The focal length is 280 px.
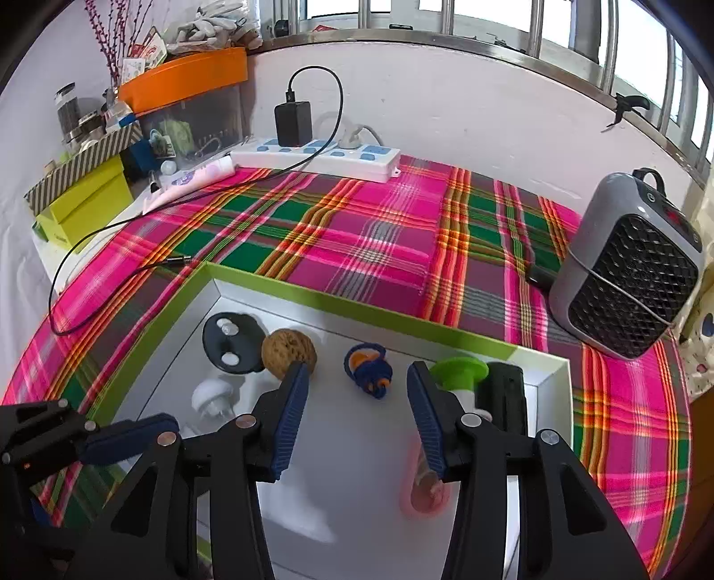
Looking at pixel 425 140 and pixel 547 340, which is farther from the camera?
pixel 425 140

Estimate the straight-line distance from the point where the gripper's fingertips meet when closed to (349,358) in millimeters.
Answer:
19

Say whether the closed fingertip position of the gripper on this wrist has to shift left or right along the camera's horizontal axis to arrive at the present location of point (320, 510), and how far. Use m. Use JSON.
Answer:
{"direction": "left", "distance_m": 0.018}

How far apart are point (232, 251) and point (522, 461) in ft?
0.81

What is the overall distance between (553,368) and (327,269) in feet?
0.57

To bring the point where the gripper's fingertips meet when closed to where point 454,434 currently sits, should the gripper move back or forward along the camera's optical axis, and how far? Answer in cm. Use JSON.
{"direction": "back", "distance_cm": 5.7}

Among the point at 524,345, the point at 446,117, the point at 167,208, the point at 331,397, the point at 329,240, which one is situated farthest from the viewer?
the point at 446,117

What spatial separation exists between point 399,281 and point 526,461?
15.8cm

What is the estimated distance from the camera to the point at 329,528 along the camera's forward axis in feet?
0.32

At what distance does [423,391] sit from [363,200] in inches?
9.34

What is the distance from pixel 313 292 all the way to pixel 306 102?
32.0 cm

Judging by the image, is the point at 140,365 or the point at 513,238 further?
the point at 513,238

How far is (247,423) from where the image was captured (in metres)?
0.07

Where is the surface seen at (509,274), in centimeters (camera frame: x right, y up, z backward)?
(13.6, 2.1, -21.4)

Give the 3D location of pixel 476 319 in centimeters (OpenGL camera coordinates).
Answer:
(8.7, -1.5, -18.4)

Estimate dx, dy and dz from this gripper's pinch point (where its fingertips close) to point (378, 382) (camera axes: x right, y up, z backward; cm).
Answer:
(1.0, -0.6, -0.6)

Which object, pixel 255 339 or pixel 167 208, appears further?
pixel 167 208

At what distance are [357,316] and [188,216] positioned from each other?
259 millimetres

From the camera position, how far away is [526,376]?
0.455 feet

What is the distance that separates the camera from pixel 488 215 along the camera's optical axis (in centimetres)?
28.1

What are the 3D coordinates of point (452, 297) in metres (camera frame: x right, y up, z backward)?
(0.072, 0.001, -0.197)

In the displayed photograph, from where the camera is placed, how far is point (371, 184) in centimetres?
31.1

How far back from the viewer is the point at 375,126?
0.41 m

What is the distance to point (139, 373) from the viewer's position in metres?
0.12

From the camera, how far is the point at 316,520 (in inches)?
3.99

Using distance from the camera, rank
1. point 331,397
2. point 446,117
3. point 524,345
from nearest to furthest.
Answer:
1. point 331,397
2. point 524,345
3. point 446,117

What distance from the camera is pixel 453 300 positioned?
0.20m
